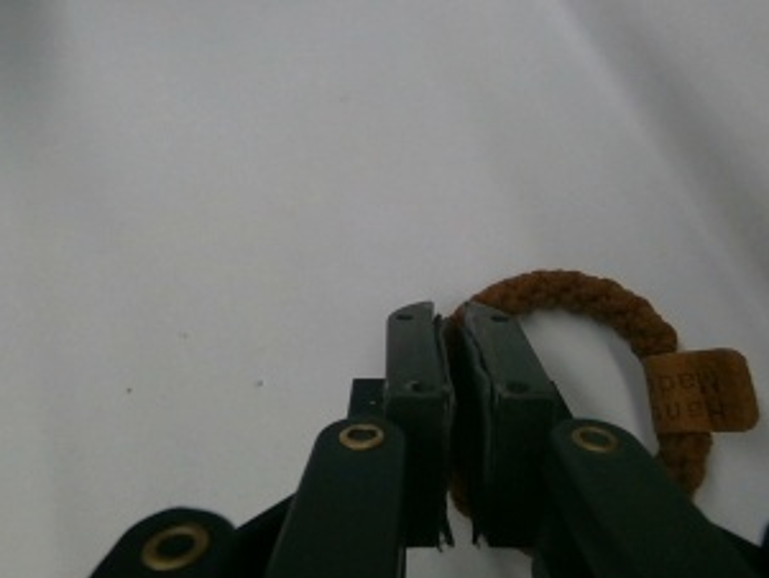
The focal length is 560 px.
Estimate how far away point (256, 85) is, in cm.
14.7
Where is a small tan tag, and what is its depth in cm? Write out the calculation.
Position in the image: (701, 390)
Opposite edges: (697, 351), (705, 430)
Span in the image = √((705 − 697)² + (430 − 351)²) = 79 px
Real span ≈ 1.4 cm
Distance from the camera = focal length × real span ÷ span in the image = 560 × 1.4 ÷ 79 = 9.9 cm
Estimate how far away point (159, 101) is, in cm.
15.1
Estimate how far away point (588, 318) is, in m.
0.113
